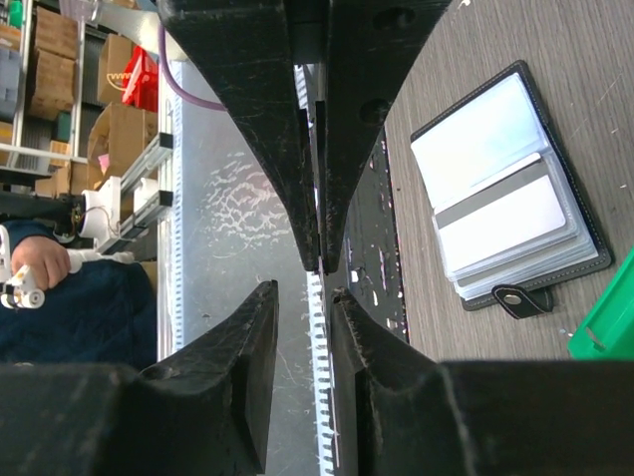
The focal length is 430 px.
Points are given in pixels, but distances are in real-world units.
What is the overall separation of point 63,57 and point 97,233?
350.3cm

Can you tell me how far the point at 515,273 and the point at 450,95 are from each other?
0.16m

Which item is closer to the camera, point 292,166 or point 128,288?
point 292,166

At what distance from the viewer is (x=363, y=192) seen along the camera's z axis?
16.58 inches

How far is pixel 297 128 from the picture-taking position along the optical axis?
0.369ft

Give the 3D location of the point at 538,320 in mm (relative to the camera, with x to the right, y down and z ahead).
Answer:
(147, 55, 285)

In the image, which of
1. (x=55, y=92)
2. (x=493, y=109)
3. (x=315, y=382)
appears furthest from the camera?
(x=55, y=92)

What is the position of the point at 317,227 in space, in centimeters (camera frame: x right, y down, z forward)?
(0.0, -0.4, 14.9)

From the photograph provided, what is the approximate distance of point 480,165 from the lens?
0.31m

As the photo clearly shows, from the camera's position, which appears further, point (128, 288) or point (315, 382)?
point (128, 288)

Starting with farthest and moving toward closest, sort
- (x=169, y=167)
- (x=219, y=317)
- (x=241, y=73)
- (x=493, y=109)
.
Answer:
(x=169, y=167) → (x=219, y=317) → (x=493, y=109) → (x=241, y=73)

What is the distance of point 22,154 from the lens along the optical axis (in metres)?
3.40

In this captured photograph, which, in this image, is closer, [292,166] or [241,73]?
[241,73]

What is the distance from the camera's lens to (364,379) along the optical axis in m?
0.07

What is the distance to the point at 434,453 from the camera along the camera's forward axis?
4.4cm

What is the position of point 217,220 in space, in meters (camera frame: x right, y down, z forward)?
(-0.149, -0.027, 0.648)

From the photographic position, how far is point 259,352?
0.10 metres

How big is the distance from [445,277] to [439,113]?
0.449 feet

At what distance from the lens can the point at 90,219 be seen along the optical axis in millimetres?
969

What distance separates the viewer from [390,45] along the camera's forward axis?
0.09 metres

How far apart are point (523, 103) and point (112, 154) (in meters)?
2.74

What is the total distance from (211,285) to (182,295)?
0.11 metres
